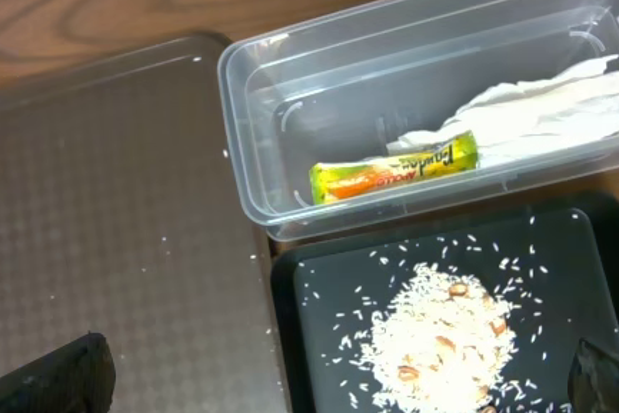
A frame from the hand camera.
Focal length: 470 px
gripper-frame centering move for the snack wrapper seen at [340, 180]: Right by 0.3 centimetres and down by 6.3 centimetres
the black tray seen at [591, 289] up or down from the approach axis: Down
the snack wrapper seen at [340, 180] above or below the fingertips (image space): Above
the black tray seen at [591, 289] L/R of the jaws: Right
